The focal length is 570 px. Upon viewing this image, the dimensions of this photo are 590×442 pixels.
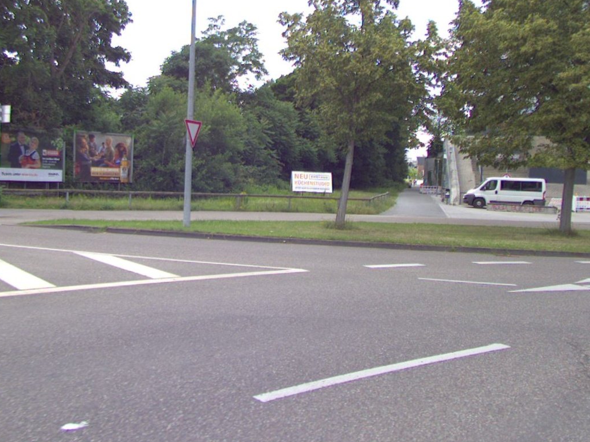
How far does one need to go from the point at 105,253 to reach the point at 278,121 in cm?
4327

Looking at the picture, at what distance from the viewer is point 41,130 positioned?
26.7 m

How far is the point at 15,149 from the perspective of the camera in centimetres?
2579

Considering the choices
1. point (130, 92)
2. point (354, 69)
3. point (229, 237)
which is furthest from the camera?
point (130, 92)

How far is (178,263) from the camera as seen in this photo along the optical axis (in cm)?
982

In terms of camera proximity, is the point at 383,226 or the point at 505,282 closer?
the point at 505,282

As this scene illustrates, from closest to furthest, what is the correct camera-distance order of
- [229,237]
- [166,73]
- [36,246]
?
[36,246], [229,237], [166,73]

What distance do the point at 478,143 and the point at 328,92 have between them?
723 cm

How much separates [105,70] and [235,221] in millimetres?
24318

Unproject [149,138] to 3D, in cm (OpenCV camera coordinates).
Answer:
(-867, -473, 3290)

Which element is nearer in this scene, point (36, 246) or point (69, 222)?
point (36, 246)

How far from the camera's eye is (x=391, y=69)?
1779 cm

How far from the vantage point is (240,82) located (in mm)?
53754

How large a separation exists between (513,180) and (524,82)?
22483 millimetres

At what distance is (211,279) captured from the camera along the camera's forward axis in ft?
27.5

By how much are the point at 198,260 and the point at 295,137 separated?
142 feet

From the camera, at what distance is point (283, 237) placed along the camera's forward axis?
48.2 ft

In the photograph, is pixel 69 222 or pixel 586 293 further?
pixel 69 222

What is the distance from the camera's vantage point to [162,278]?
8172 mm

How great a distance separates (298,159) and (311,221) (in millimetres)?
36321

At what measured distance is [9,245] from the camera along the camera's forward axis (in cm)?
1084

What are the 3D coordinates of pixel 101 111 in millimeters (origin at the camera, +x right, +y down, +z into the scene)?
(-11120, -6045, 31307)

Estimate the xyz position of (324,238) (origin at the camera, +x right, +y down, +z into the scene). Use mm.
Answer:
(694, 426, 14711)
